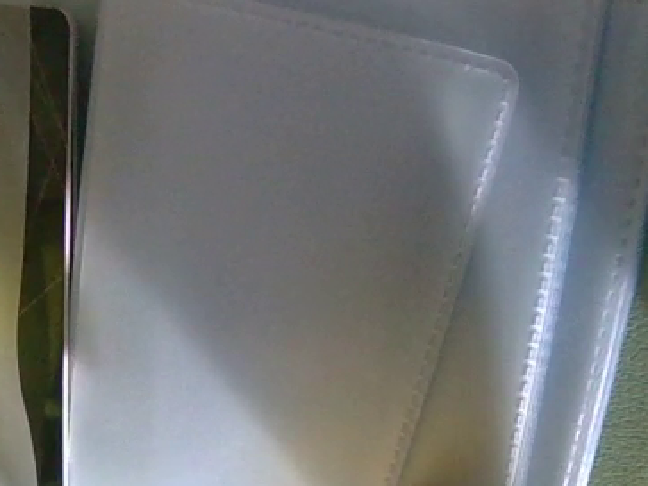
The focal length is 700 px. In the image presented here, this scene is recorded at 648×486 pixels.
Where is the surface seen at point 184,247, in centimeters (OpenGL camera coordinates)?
(-2.0, -0.1, -9.7)

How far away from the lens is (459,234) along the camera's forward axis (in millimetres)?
83

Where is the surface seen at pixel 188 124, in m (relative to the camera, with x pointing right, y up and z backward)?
(-0.018, 0.016, -0.094)

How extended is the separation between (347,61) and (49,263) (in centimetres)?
5.8

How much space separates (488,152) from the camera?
0.267ft

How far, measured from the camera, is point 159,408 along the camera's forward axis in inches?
4.08

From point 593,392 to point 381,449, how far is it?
1.07 inches

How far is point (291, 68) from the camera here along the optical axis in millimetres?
88

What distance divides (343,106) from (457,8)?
0.02m

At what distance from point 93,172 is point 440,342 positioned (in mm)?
55

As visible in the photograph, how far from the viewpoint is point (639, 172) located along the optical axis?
8.1cm

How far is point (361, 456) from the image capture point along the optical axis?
0.302ft

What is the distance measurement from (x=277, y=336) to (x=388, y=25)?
0.04 meters

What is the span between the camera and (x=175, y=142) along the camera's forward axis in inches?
3.76

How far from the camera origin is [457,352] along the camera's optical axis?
86 millimetres

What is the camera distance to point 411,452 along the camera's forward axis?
90mm

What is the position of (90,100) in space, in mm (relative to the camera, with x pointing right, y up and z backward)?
(-34, 21, -101)
